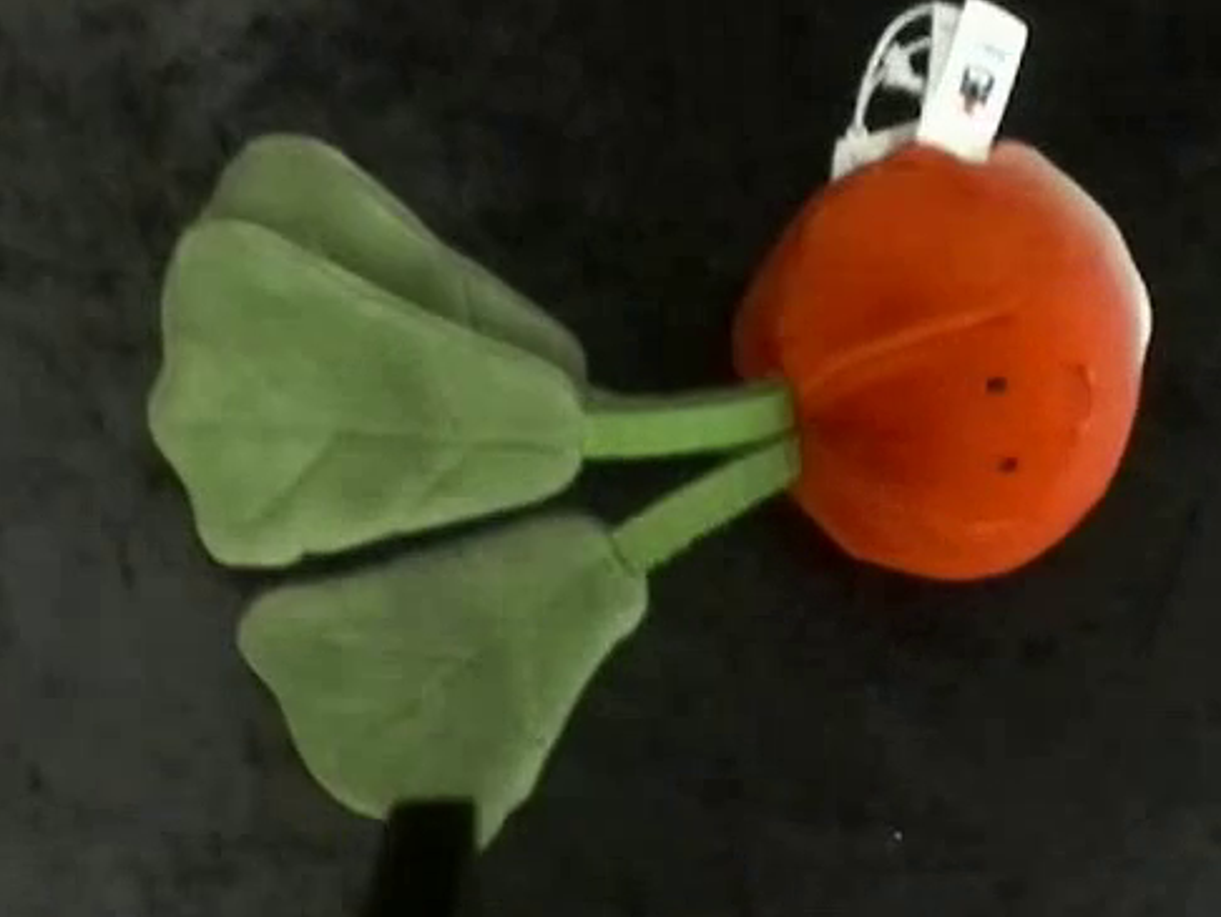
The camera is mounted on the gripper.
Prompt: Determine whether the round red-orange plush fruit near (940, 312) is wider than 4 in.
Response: no

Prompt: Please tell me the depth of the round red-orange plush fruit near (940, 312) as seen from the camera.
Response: roughly 31.6 cm

